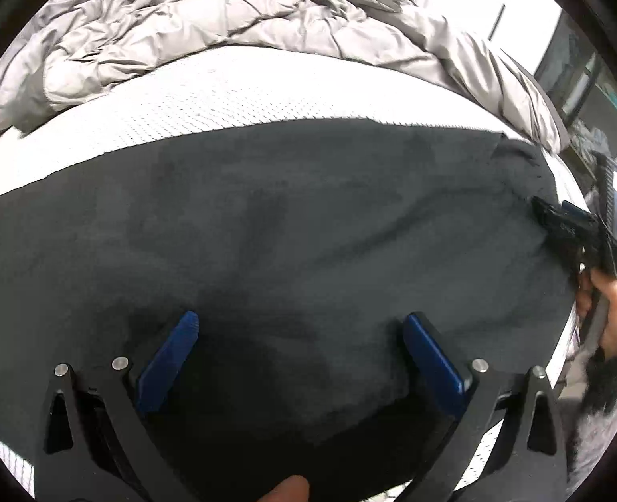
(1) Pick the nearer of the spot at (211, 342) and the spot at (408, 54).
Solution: spot at (211, 342)
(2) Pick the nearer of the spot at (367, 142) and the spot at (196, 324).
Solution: spot at (196, 324)
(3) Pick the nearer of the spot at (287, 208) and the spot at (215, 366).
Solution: spot at (215, 366)
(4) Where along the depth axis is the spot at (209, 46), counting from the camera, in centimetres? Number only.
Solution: 39.1
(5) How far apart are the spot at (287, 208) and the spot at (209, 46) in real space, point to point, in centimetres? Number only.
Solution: 55.8
